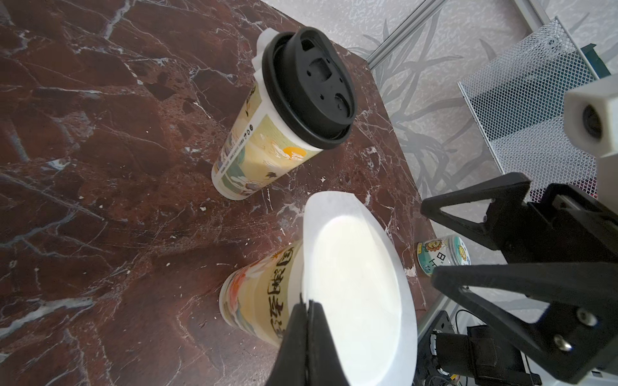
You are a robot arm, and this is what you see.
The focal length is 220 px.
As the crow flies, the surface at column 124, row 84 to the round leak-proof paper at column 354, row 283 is 31.1cm.
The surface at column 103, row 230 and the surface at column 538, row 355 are 32.9cm apart.
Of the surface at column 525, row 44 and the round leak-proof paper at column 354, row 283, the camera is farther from the surface at column 525, row 44.
